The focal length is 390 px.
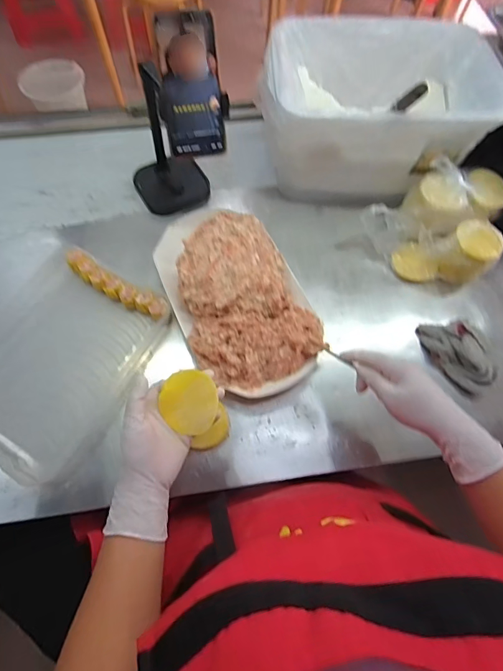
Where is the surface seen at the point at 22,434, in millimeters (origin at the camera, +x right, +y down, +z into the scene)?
(-314, 133, 539)

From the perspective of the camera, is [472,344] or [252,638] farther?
[472,344]

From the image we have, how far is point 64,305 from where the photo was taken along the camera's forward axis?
60.4cm

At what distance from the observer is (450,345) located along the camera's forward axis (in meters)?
0.601

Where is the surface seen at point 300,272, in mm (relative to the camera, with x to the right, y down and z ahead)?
(85, -112, 669)

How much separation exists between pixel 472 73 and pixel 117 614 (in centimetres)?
86.0

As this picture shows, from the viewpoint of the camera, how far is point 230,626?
0.232m

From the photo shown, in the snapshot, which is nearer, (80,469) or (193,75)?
(193,75)

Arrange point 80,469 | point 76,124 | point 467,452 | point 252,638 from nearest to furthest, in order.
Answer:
1. point 252,638
2. point 467,452
3. point 80,469
4. point 76,124

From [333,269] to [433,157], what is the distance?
241 millimetres

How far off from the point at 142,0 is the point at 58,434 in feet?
7.306

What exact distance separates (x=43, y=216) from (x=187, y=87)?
384 mm

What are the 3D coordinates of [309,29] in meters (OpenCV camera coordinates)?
(0.100, -0.528, 0.631)

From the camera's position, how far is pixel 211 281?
56.0 centimetres

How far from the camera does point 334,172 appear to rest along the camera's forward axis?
66.2 cm

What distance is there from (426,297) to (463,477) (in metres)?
0.351

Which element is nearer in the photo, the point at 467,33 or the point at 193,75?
the point at 193,75

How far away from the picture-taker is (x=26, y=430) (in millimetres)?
540

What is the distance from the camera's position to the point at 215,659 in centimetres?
21.9

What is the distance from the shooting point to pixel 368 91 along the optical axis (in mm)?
747

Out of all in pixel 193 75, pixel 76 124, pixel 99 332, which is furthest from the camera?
pixel 76 124

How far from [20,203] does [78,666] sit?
0.684m

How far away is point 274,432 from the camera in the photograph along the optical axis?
1.843 ft
